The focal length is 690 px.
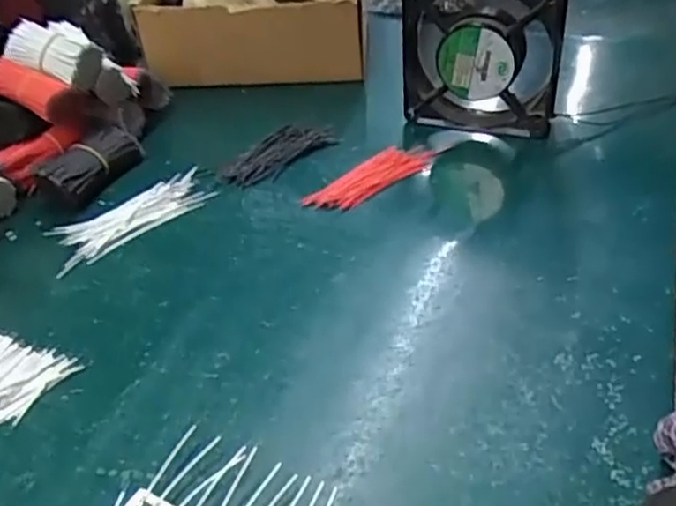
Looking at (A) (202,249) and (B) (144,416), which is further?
(A) (202,249)

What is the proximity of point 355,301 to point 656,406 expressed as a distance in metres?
0.169

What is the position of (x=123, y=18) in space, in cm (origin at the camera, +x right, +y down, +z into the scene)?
(-23.0, -25.2, 72.5)

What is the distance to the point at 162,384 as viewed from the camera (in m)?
0.377

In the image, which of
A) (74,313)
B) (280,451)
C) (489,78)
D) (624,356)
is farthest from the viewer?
(489,78)

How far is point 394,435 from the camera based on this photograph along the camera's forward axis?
1.110 ft

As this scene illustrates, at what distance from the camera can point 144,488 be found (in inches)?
12.43

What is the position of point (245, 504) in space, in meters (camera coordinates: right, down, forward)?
(-0.041, 0.113, 0.310)

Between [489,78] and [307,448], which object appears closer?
[307,448]

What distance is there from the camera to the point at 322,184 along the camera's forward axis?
53.4 centimetres

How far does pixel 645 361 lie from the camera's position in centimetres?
36.6

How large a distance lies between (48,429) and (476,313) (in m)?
0.243

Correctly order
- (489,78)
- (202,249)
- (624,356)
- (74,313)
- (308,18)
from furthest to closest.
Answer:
(308,18), (489,78), (202,249), (74,313), (624,356)

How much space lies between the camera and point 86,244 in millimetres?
483

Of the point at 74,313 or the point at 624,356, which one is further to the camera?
the point at 74,313

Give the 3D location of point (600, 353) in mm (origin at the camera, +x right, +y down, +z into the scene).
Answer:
(139, 53, 372)

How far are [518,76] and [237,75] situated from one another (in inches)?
12.24

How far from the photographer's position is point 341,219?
49.2 centimetres

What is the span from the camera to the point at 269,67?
0.706 metres

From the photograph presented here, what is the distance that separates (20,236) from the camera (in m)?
0.508

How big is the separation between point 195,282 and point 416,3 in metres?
0.283

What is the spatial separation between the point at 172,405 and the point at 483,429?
160 mm

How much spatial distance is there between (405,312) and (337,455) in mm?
106
